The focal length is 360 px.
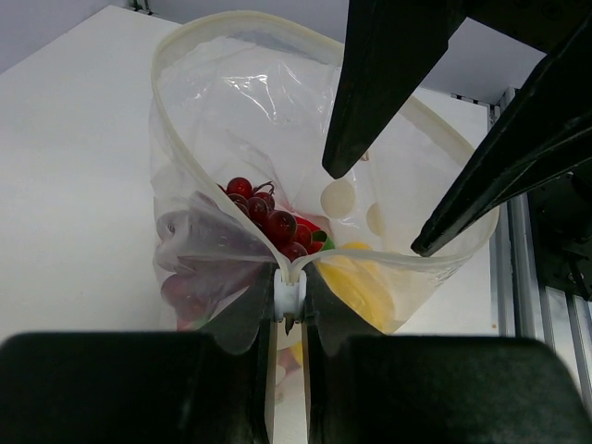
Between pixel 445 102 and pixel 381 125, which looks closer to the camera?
pixel 381 125

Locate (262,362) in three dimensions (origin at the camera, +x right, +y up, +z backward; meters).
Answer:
(-0.007, -0.029, -0.075)

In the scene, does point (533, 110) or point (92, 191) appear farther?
point (92, 191)

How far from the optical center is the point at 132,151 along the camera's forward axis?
1.483 ft

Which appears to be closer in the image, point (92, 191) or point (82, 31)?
point (92, 191)

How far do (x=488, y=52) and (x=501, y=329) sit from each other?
48.7 centimetres

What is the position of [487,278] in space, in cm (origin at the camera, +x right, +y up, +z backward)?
(21.2, -6.0, -39.8)

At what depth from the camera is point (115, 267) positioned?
357 millimetres

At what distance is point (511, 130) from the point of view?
85 mm

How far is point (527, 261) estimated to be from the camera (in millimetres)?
416

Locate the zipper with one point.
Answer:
(185, 156)

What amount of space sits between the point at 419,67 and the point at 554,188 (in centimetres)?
43.8

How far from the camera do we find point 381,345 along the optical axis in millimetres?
36

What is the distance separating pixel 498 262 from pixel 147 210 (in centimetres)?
40.5

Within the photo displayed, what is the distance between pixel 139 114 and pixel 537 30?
0.49 meters

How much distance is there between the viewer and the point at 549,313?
381 millimetres

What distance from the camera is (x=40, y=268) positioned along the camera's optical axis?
13.67 inches

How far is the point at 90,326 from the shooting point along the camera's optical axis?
320 mm
